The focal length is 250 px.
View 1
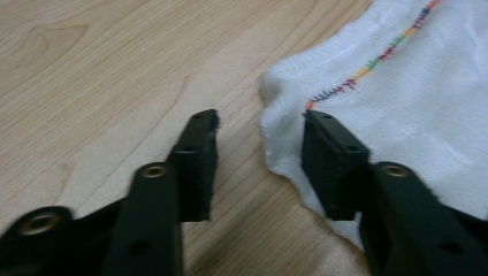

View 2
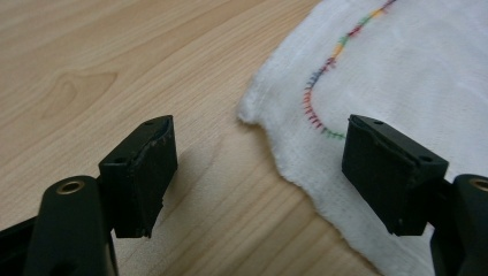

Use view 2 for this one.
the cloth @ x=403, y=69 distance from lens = 13 cm
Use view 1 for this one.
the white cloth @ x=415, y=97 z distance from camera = 11 cm
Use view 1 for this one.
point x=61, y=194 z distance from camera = 10 cm
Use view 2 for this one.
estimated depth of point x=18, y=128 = 11 cm
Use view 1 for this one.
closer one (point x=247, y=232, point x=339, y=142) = Point x=339, y=142
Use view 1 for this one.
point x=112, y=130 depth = 11 cm
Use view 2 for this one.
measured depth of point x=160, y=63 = 13 cm
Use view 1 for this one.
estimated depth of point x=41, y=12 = 13 cm
